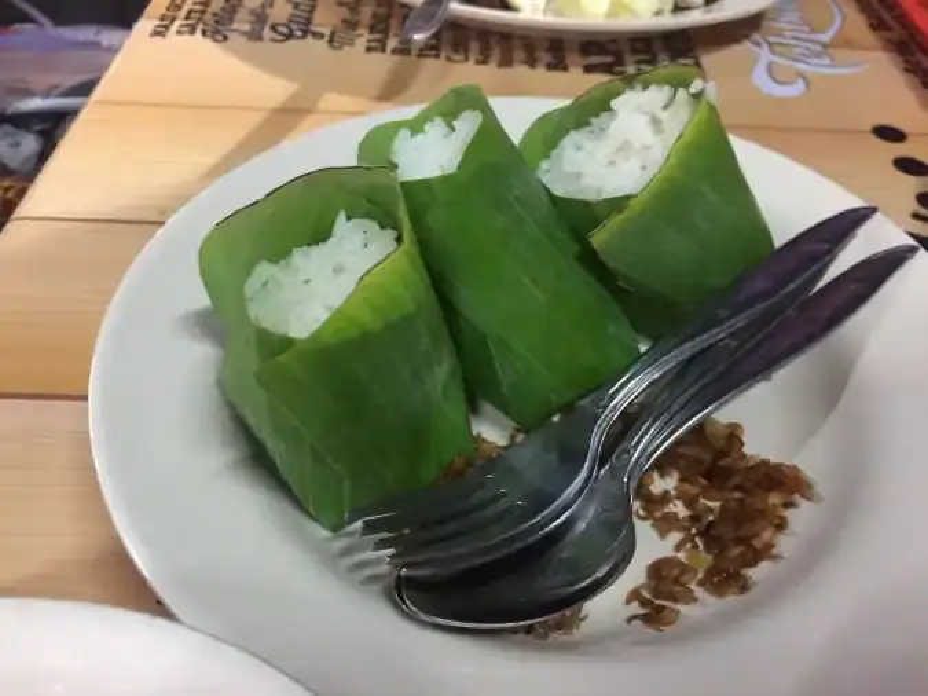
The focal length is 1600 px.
Where along the depth axis is the stainless steel spoon at (608, 501), counting from the camera?
a. 18.0 in b. 5.1 in c. 9.6 in
=> a
distance camera the green banana leaf wrapper at (345, 366)
a. 17.8 in b. 12.6 in c. 9.0 in d. 25.1 in
=> a
Estimate the distance between the camera and the spot at pixel (347, 493).
a. 32.8 in b. 10.2 in c. 18.3 in d. 5.7 in
=> c
How far is it from the stainless steel fork at (582, 431) over to the stainless steel spoon at (608, 501)?
a. 1.8 in b. 2.8 in c. 1.1 in d. 0.7 in
=> c
